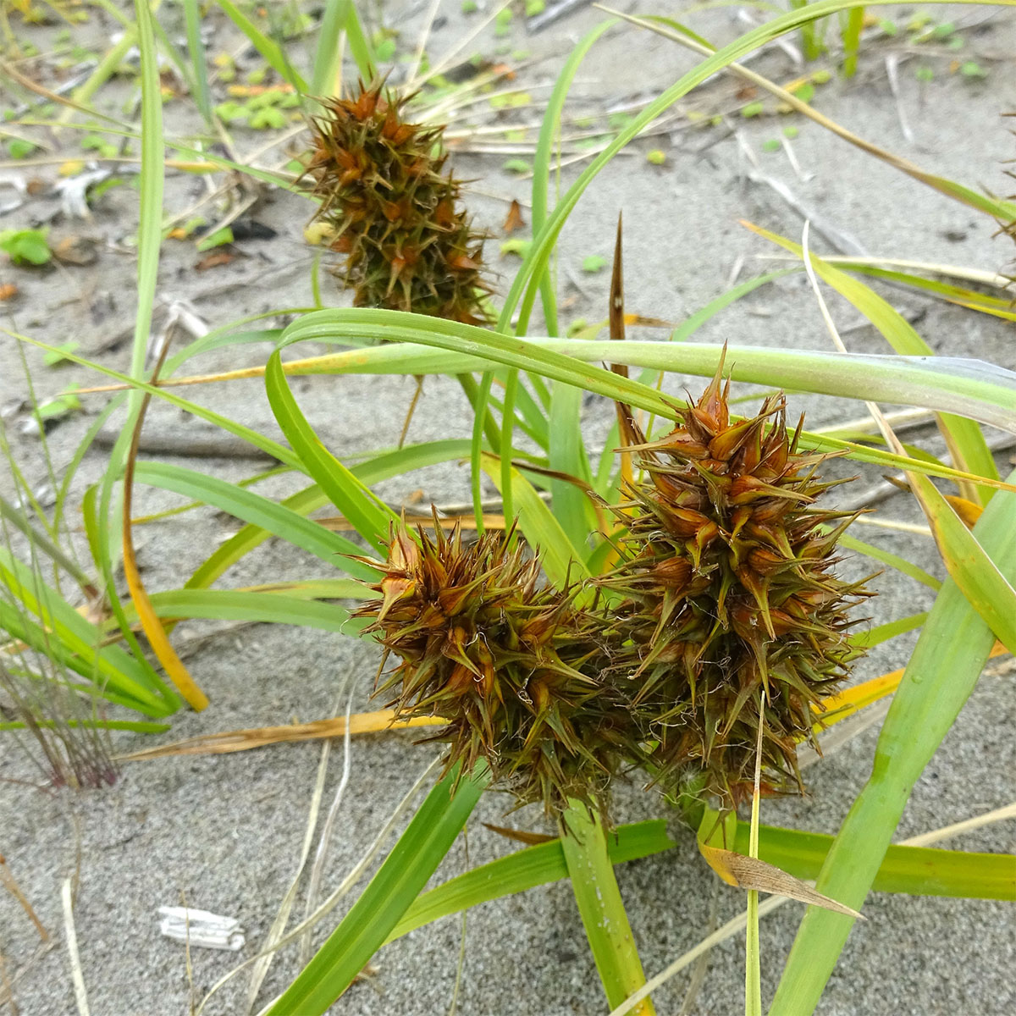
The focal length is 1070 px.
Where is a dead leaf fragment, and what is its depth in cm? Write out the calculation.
Position in the image: (766, 880)
Endpoints: (699, 849), (864, 916)
Span in pixels = sqrt((864 - 699)^2 + (916 - 849)^2) = 178 px
Physical span ≈ 2.3 cm
Depth = focal length * physical span / span in pixels = 1070 * 2.3 / 178 = 13.8 cm
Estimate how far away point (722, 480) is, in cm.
11.9
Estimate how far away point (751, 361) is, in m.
0.146
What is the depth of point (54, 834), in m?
0.198
